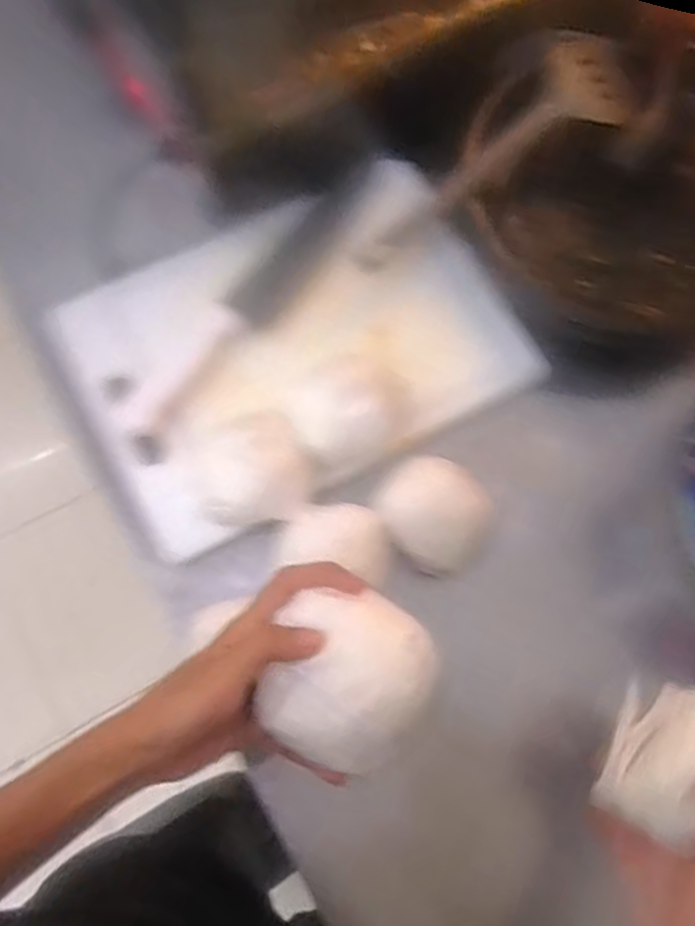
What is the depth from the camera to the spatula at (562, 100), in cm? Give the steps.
Edges: (355, 256), (631, 93)
True span parallel to the image plane ≈ 26.9 cm
Span in pixels = √((631 - 355)² + (256 - 93)²) = 321 px
Focal length ≈ 710 px
Depth = focal length × true span / span in pixels = 710 × 26.9 / 321 = 59.5 cm
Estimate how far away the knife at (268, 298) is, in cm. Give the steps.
Edges: (370, 170), (133, 428)
True span parallel to the image plane ≈ 29.4 cm
Span in pixels = √((370 - 133)² + (428 - 170)²) = 350 px
Depth = focal length × true span / span in pixels = 710 × 29.4 / 350 = 59.6 cm
